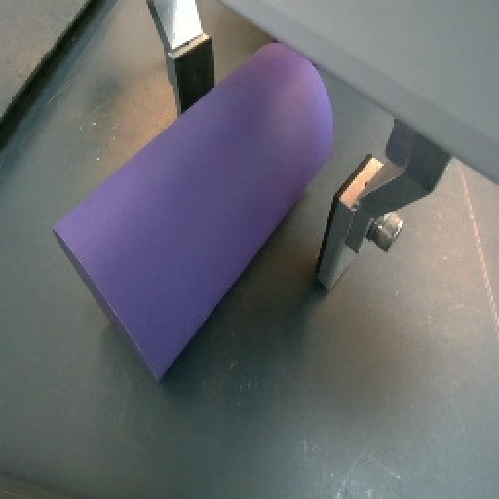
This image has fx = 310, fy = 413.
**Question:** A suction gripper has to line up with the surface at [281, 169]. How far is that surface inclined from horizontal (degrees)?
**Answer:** Approximately 59°.

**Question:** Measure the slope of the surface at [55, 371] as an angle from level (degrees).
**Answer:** Approximately 0°.

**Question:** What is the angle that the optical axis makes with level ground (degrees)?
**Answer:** Approximately 55°.

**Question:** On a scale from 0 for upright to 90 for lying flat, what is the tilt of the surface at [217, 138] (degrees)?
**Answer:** Approximately 82°.

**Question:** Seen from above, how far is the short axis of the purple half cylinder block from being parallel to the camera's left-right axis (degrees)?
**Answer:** Approximately 38°.

